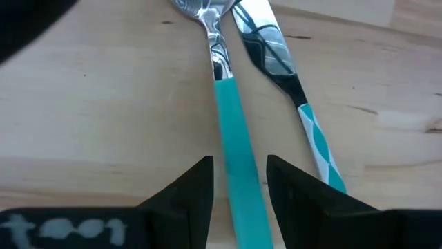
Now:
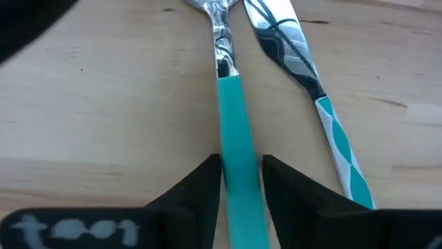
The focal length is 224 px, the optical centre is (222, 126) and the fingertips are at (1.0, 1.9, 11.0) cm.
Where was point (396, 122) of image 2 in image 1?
[368, 126]
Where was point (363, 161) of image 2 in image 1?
[340, 161]
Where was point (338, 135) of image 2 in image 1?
[318, 138]
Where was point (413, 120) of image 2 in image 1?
[383, 125]
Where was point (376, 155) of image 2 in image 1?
[351, 156]
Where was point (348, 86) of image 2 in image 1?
[327, 94]
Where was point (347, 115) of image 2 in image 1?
[325, 121]
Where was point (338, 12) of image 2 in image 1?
[319, 29]
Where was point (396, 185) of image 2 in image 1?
[369, 183]
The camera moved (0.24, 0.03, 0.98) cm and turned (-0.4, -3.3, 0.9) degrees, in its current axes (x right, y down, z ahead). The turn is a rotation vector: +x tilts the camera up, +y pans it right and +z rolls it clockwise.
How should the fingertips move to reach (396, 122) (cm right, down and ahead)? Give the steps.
Match in image 1: (368, 126)
Lens distortion: small
Corrected for the turn = (368, 126) rotated by (0.4, 3.3, -0.9) degrees = (387, 122)
Disparity in x = 387 - 396 = -9 px, too small to triangulate
Depth by eye ≈ 11.6 cm
Right of the camera = (x - centre x) * depth / focal length = (396 - 222) * 11.6 / 224 = 9.0 cm
Down from the camera = (y - centre y) * depth / focal length = (122 - 126) * 11.6 / 224 = -0.2 cm
From the fingertips = (right, down, depth) - fingertips = (9.0, -0.2, 11.6) - (1.0, 1.9, 11.0) = (8.0, -2.1, 0.6) cm
Between the fingers? no
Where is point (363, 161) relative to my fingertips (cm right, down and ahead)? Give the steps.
Match in image 1: (340, 161)
Lens distortion: small
Corrected for the turn = (340, 161) rotated by (0.4, 3.3, -0.9) degrees = (357, 159)
Disparity in x = 357 - 363 = -6 px, too small to triangulate
Depth by eye ≈ 11.8 cm
Right of the camera = (x - centre x) * depth / focal length = (363 - 222) * 11.8 / 224 = 7.4 cm
Down from the camera = (y - centre y) * depth / focal length = (161 - 126) * 11.8 / 224 = 1.8 cm
From the fingertips = (right, down, depth) - fingertips = (7.4, 1.8, 11.8) - (1.0, 1.9, 11.0) = (6.4, -0.1, 0.8) cm
Between the fingers? no
